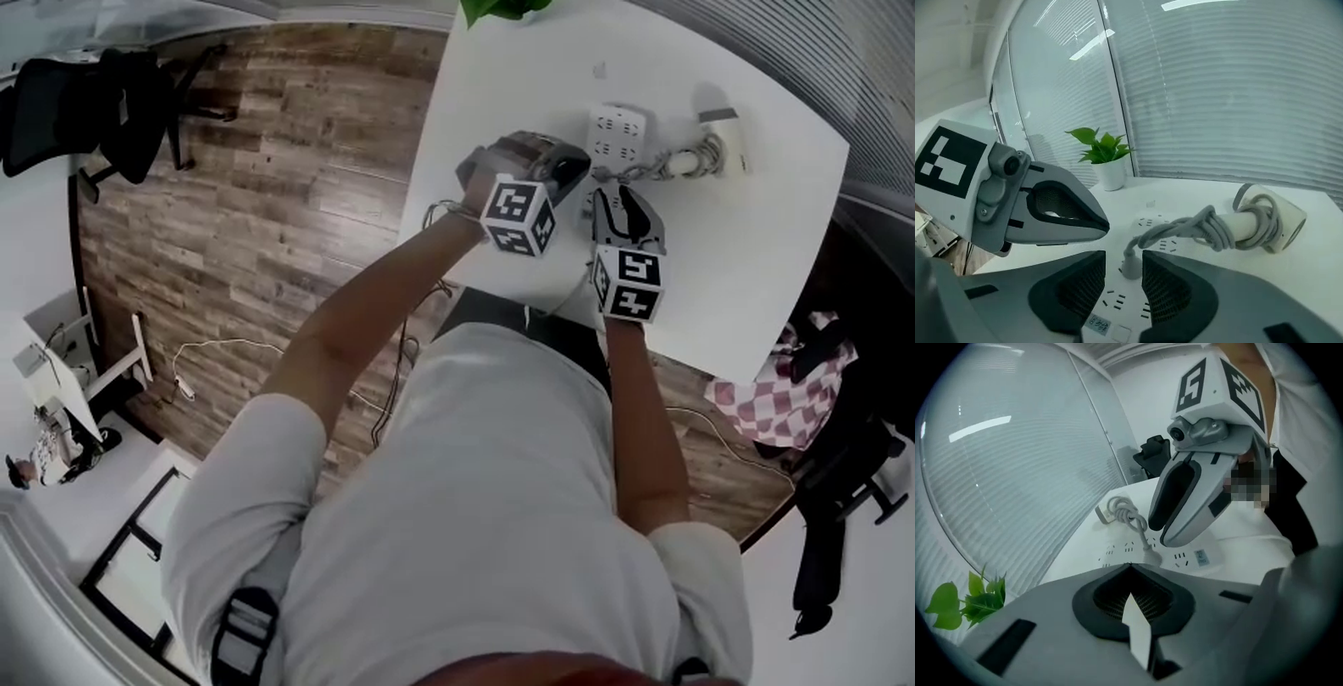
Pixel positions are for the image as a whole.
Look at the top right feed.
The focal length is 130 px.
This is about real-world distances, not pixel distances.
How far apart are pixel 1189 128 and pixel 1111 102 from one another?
31.1 centimetres

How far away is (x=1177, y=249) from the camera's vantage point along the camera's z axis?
5.88 inches

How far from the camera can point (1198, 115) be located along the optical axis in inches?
14.18

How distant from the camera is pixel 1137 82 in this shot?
1.347ft

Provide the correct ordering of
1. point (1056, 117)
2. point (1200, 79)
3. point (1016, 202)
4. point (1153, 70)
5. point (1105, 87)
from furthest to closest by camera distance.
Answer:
1. point (1056, 117)
2. point (1105, 87)
3. point (1153, 70)
4. point (1200, 79)
5. point (1016, 202)

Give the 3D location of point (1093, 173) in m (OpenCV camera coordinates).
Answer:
(-0.205, 0.010, 0.724)

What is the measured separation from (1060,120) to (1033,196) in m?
0.720

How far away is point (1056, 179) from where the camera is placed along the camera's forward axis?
13.3cm

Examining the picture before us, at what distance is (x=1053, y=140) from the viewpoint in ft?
2.617

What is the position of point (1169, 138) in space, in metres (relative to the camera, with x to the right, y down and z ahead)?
(0.141, -0.118, 0.435)

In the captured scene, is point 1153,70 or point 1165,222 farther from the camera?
point 1153,70

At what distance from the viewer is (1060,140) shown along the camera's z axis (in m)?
0.754

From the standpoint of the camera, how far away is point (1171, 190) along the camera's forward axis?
345mm

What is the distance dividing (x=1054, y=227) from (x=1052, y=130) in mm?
843

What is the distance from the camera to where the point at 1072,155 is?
75.1cm

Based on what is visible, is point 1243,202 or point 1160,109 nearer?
point 1243,202

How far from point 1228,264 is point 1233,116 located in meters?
0.379
